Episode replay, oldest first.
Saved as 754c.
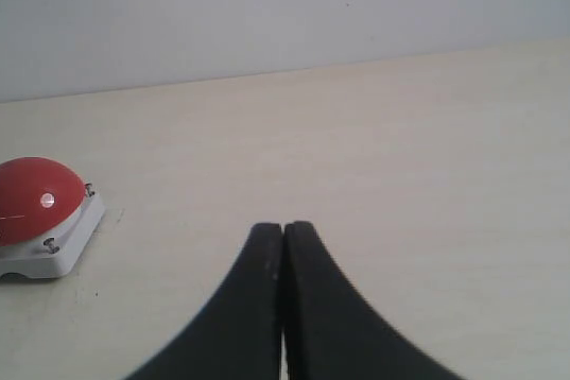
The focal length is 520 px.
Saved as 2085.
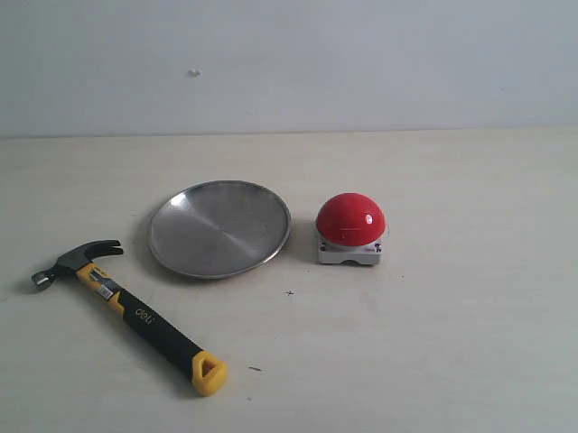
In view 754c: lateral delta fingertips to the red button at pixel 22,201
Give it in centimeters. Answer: 18.5 cm to the left.
